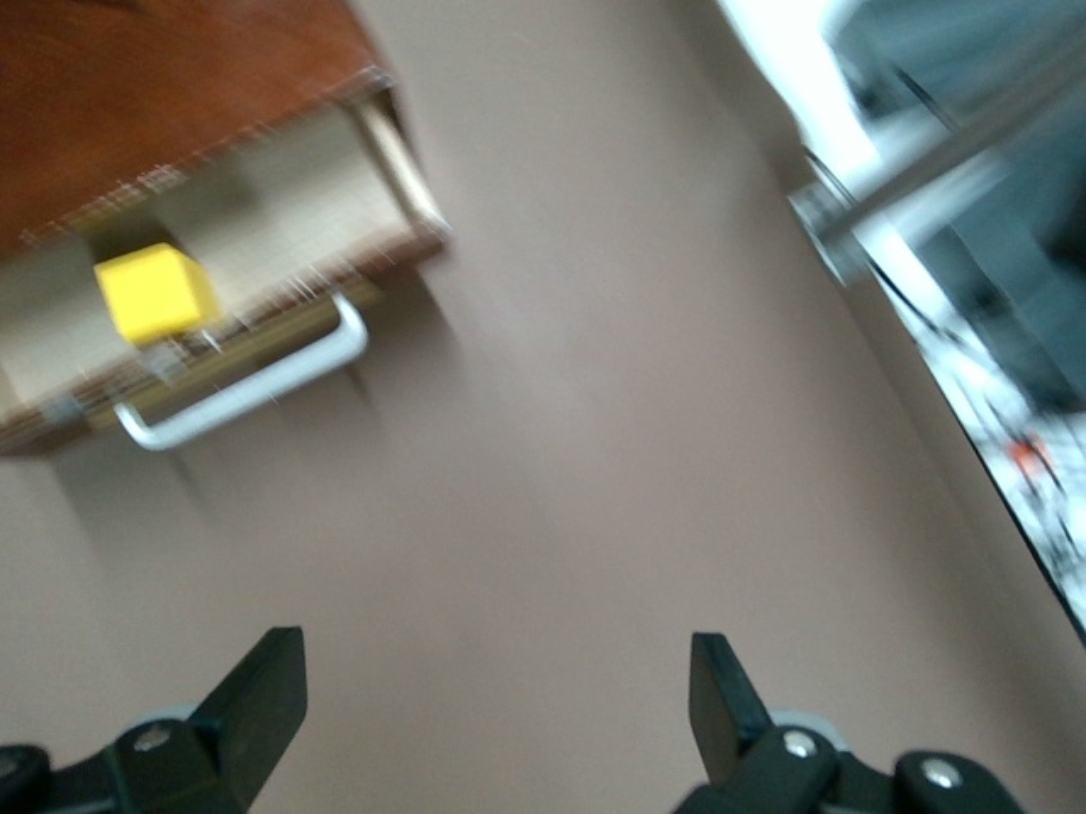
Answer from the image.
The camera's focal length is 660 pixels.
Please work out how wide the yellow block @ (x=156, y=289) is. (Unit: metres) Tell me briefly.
Close to 0.064 meters.
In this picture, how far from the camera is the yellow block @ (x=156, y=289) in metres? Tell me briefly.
Looks like 0.410 meters.
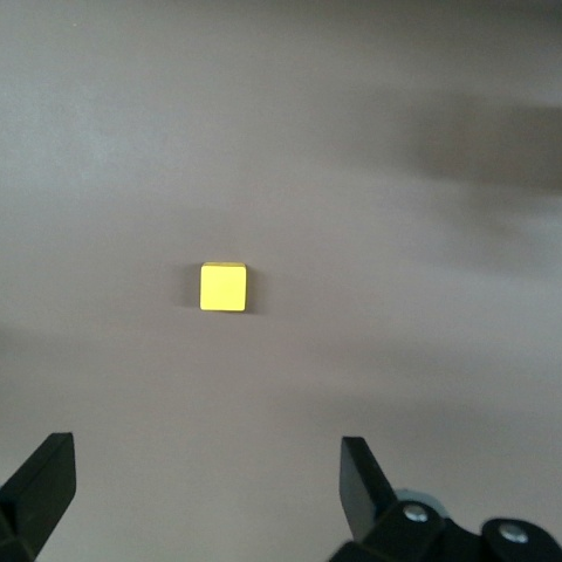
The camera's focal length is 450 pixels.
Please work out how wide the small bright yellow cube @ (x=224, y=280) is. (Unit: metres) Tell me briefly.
Close to 0.049 meters.
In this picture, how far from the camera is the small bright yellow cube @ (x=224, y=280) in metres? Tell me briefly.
Looks like 0.495 meters.
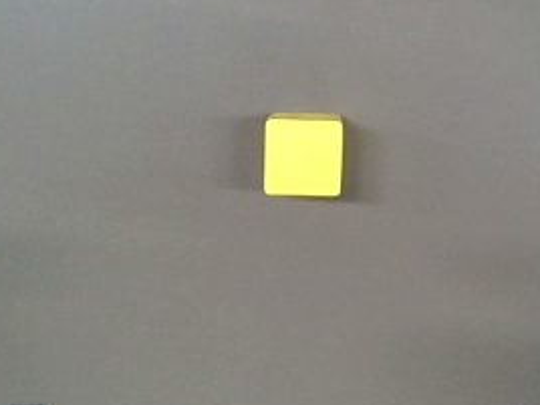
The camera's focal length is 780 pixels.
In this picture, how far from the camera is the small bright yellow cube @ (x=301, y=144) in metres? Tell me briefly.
Looks like 0.496 meters.
